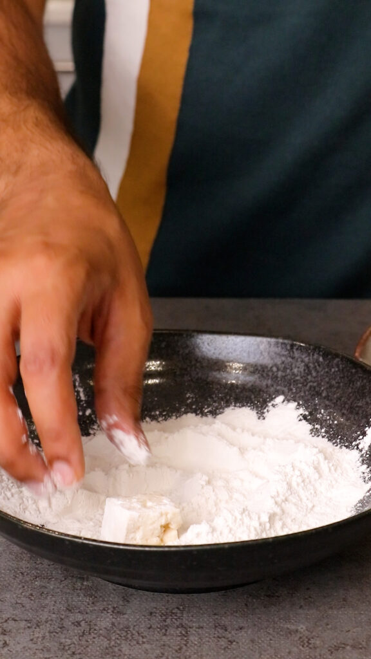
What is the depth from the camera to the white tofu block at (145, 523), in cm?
64.6
